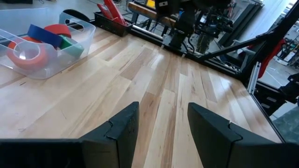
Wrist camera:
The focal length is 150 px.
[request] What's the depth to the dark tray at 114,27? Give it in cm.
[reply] Roughly 61.7cm.
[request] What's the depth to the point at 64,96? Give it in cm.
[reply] Roughly 26.8cm.
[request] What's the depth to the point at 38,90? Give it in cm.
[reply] Roughly 25.8cm.
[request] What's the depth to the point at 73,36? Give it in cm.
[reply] Roughly 39.0cm.
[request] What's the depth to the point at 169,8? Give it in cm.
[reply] Roughly 41.3cm.
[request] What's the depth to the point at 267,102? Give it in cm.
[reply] Roughly 80.9cm.
